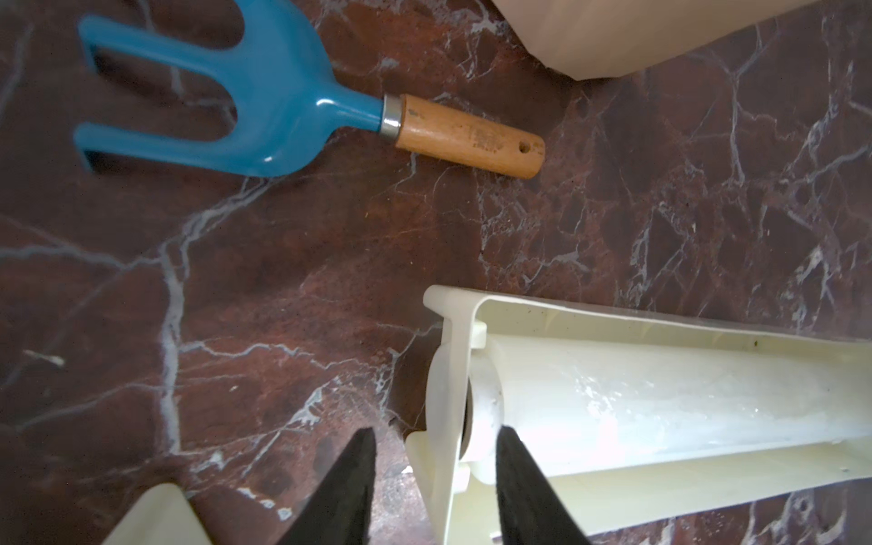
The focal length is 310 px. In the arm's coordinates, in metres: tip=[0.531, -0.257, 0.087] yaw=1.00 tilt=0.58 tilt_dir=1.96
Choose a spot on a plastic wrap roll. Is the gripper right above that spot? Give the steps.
Plastic wrap roll: at (604, 405)
Spot straight below the gripper: (388, 373)
Gap right in the picture ≈ 0.077 m
Gap up in the picture ≈ -0.003 m
Picture right, in the arm's axes = (cos(yaw), sin(yaw)) = (cos(1.00), sin(1.00)) = (0.540, 0.841)
Picture up, in the arm's axes = (-sin(yaw), cos(yaw)) = (-0.841, 0.540)
Move = gap right × picture right + gap up × picture up = 0.077 × (0.540, 0.841) + (-0.003) × (-0.841, 0.540) = (0.044, 0.063) m
Goal = tip + move = (0.531, -0.257) + (0.044, 0.063) = (0.575, -0.194) m
Length of the move = √(0.044² + 0.063²) = 0.077 m
Lined up (within 0.02 m)? 0.077 ≥ 0.02, so no
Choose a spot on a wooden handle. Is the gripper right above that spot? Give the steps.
Wooden handle: at (443, 133)
Spot straight below the gripper: (388, 373)
Gap right in the picture ≈ 0.021 m
Gap up in the picture ≈ 0.110 m
Picture right, in the arm's axes = (cos(yaw), sin(yaw)) = (cos(1.00), sin(1.00)) = (0.540, 0.841)
Picture up, in the arm's axes = (-sin(yaw), cos(yaw)) = (-0.841, 0.540)
Move = gap right × picture right + gap up × picture up = 0.021 × (0.540, 0.841) + 0.110 × (-0.841, 0.540) = (-0.081, 0.077) m
Goal = tip + move = (0.531, -0.257) + (-0.081, 0.077) = (0.450, -0.180) m
Length of the move = √((-0.081)² + 0.077²) = 0.112 m
Lined up (within 0.02 m)? 0.112 ≥ 0.02, so no
